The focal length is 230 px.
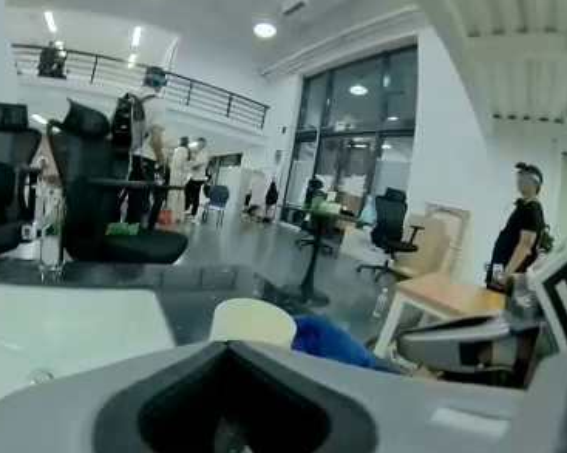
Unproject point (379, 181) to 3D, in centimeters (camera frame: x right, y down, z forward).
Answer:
(205.0, -94.1, 496.6)

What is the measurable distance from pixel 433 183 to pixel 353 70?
359.5 centimetres

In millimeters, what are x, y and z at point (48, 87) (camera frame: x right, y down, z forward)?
(-4873, -3196, 3009)

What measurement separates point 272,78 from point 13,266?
7795 millimetres

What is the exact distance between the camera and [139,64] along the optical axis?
14.599 feet

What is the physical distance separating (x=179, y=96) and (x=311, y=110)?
3.529 meters

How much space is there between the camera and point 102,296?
1.041ft

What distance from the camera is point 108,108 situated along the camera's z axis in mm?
4131

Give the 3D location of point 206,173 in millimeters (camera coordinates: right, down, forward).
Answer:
(-1526, -1081, 4462)

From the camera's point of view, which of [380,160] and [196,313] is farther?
[380,160]

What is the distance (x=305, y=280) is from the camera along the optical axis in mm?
2002

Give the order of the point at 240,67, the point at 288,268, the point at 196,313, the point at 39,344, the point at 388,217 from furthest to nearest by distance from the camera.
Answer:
the point at 240,67, the point at 388,217, the point at 288,268, the point at 196,313, the point at 39,344

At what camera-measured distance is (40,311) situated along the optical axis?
21.7cm

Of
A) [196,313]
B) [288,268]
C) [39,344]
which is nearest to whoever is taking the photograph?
[39,344]

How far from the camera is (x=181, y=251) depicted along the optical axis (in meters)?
1.096

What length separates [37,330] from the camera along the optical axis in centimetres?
18.5

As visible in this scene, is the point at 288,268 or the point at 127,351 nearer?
the point at 127,351

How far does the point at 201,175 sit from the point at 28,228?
446.8 centimetres

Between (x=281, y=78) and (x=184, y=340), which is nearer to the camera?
(x=184, y=340)

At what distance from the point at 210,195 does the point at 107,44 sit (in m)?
4.863

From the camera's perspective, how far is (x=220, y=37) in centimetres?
513.0

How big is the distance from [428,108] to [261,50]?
4.708 m

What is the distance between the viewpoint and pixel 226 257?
8.738 ft
